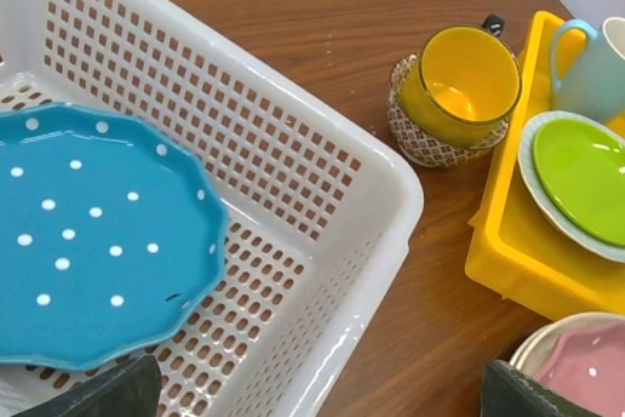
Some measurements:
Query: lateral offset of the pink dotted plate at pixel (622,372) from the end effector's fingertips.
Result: right 198 millimetres
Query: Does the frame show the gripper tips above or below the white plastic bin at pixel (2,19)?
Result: below
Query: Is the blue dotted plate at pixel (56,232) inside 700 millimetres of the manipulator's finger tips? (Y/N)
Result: Y
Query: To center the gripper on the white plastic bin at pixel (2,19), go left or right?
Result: left
